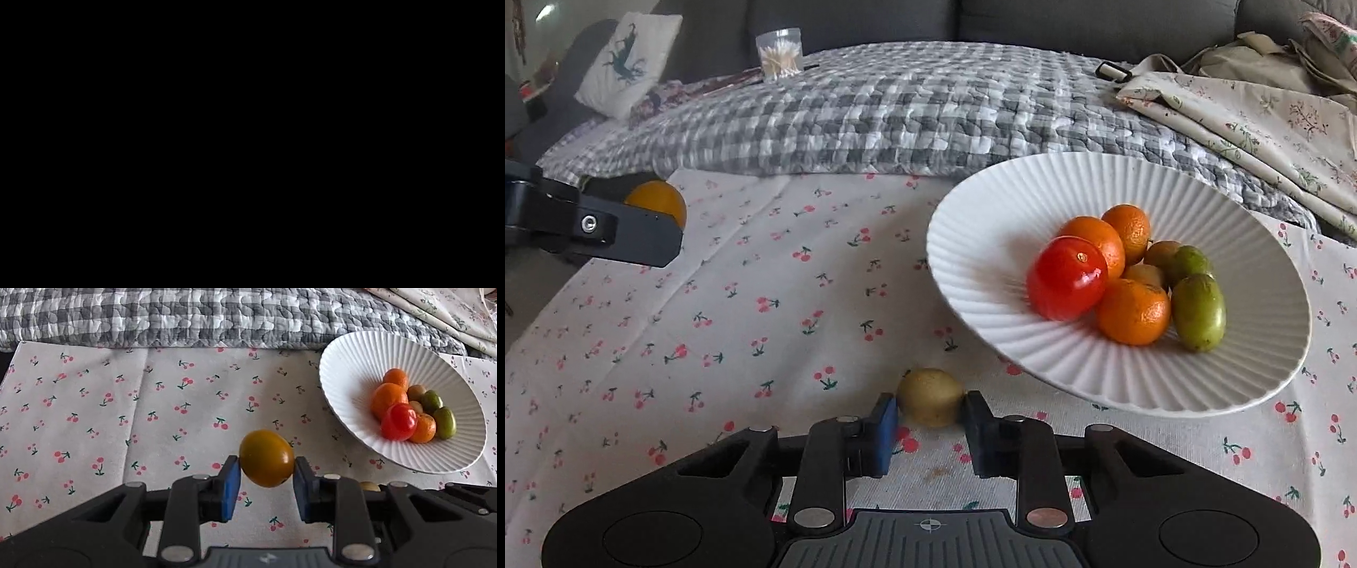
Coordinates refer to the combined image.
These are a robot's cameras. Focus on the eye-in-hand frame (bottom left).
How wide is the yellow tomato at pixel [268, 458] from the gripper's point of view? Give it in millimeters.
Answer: 29 millimeters
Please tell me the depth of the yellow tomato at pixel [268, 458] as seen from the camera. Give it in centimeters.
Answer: 14.0 centimeters
